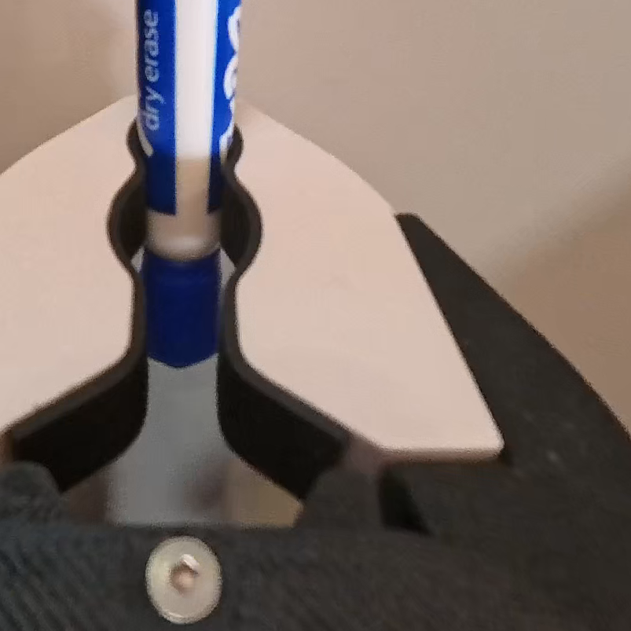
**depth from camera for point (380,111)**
186 mm

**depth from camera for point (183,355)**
130 mm

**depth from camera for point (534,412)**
80 mm

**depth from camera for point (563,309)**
200 mm

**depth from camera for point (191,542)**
59 mm

